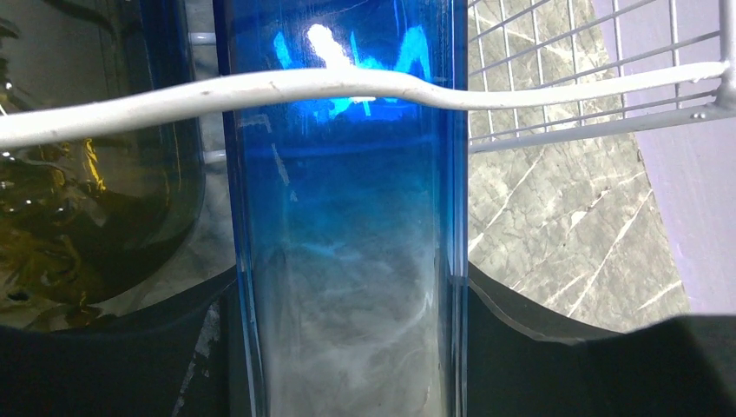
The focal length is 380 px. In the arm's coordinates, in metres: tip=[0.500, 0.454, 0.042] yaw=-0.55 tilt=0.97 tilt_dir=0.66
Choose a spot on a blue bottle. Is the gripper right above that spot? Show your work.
Blue bottle: pixel (348, 261)
Spot straight below the gripper: (335, 247)
Error right in the picture ~ -0.026 m (as if seen from straight overhead; perspective puts the point's pixel right of the landing spot)
Error up in the picture ~ 0.005 m (as if seen from straight overhead; perspective puts the point's pixel below the landing spot)
Picture right, in the arm's axes = (cos(yaw), sin(yaw)) = (cos(-0.55), sin(-0.55)) = (0.853, -0.523)
Picture up, in the arm's axes = (-sin(yaw), cos(yaw)) = (0.523, 0.853)
Move = error right * picture right + error up * picture up = -0.026 * (0.853, -0.523) + 0.005 * (0.523, 0.853) = (-0.020, 0.018) m
Goal = tip + move = (0.500, 0.454) + (-0.020, 0.018) = (0.480, 0.472) m
Distance to move = sqrt((-0.020)**2 + 0.018**2) = 0.027 m
Lined up (within 0.02 m)? 0.027 >= 0.02, so no
